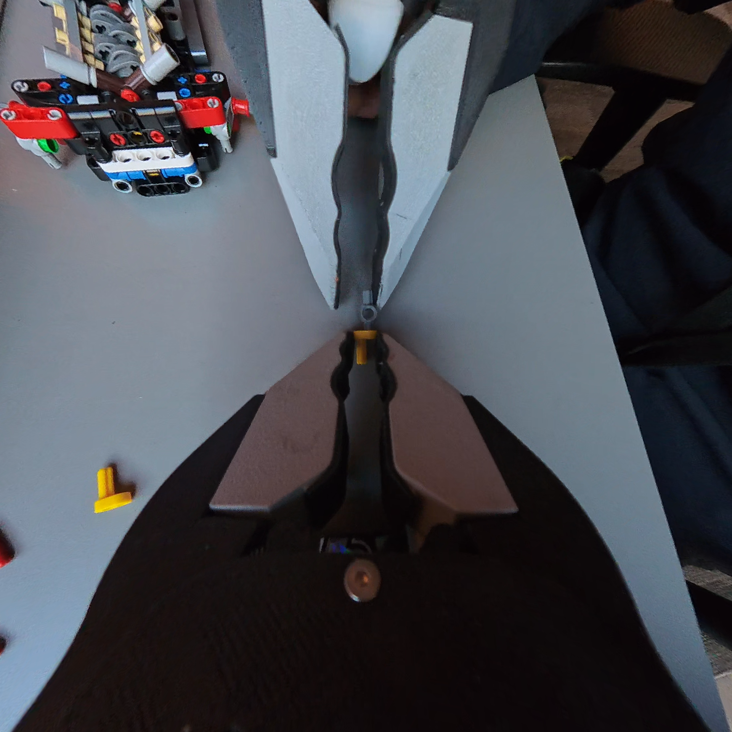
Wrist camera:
measured distance the surface at 642,428 to the surface at 669,516 - 69 mm
depth to the surface at 249,1 - 91 mm
spatial distance the surface at 538,139 to the surface at 249,1 - 194 mm
the surface at 642,428 depth - 197 mm
real distance the surface at 45,88 to the surface at 329,165 - 138 mm
the surface at 329,165 range from camera - 113 mm
lens-to-surface at 538,139 distance - 206 mm
the surface at 45,88 camera range - 135 mm
